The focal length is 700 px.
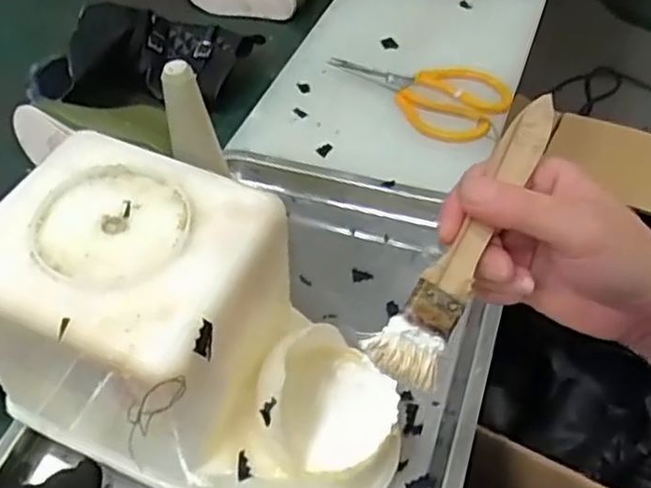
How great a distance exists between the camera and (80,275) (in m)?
0.35

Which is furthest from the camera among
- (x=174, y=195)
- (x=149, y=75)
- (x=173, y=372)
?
(x=149, y=75)

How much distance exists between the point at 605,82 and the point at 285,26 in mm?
1481

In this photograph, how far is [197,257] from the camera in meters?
0.36

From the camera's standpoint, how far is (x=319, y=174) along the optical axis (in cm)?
62.4

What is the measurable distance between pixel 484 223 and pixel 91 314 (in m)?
0.19

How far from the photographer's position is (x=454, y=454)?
1.482 feet

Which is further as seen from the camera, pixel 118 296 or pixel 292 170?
pixel 292 170

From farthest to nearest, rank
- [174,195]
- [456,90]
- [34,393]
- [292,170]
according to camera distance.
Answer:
[456,90] → [292,170] → [34,393] → [174,195]

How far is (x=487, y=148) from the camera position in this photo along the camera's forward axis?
669mm

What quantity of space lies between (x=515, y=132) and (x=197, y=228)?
0.17m

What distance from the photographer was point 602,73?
2100 mm

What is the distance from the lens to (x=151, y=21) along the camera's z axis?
80.1 cm

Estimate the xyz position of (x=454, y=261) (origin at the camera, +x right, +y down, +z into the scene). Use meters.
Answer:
(0.054, 0.007, 0.291)

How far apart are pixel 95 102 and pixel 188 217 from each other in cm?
41.0

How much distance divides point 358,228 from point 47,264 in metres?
0.29

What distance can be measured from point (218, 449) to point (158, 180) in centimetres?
16.2

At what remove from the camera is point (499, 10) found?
85.9cm

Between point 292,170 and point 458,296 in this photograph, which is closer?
point 458,296

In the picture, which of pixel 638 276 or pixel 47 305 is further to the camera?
pixel 47 305

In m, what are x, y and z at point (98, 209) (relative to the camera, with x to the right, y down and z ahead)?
(-0.125, -0.020, 0.383)

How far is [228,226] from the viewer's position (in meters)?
0.38

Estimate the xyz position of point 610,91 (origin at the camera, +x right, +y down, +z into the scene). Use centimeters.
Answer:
(86.7, -46.5, 209.0)
